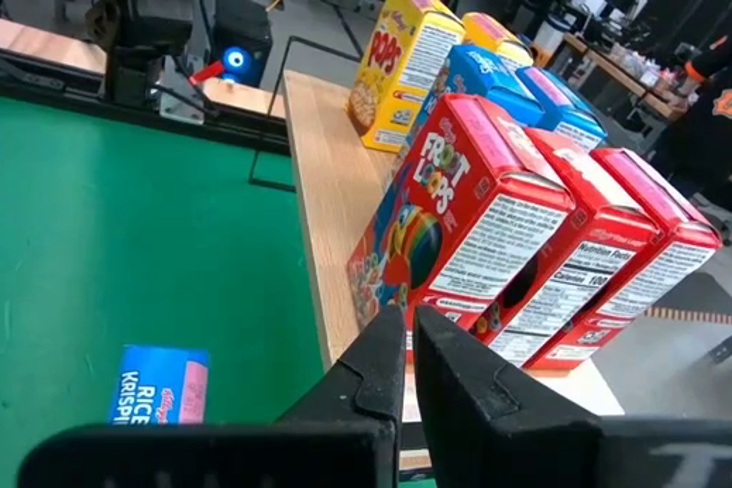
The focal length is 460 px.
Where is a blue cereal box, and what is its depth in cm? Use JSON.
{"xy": [161, 387], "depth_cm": 20.9}
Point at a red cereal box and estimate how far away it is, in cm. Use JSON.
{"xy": [476, 205], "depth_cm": 17.8}
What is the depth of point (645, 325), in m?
2.295
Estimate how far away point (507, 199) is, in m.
0.172
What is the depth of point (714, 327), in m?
2.588
